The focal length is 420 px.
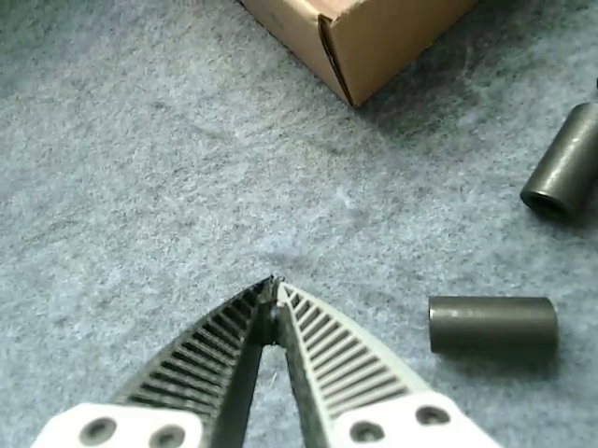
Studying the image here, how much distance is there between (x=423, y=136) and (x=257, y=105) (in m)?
0.076

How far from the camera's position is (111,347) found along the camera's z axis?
18.2cm

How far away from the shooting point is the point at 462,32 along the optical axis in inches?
6.61

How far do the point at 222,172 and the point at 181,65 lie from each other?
69 millimetres

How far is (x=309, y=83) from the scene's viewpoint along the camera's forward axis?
186mm

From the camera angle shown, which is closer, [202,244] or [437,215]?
[437,215]

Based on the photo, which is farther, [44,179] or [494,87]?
[44,179]

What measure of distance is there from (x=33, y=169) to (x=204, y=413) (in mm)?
209

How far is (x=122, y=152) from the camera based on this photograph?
0.212m

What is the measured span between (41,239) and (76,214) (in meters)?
0.023

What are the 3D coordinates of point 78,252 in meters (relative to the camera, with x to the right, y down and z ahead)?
(-0.106, 0.014, 0.203)

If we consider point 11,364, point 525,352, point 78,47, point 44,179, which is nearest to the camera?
point 525,352

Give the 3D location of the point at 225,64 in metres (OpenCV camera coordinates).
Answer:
(-0.036, -0.077, 0.205)

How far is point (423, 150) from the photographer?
0.160 meters

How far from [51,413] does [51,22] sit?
229 mm

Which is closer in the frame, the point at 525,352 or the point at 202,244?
the point at 525,352

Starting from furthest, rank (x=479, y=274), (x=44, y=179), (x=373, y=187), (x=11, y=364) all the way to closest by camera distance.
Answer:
(x=44, y=179) → (x=11, y=364) → (x=373, y=187) → (x=479, y=274)

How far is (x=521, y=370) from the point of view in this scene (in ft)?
0.427

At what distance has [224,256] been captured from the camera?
17.6 cm

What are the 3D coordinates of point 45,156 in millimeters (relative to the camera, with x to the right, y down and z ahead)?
(-138, -37, 231)

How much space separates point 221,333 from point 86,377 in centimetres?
11.5

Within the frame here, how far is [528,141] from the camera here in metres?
0.148

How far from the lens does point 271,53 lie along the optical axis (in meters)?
0.198
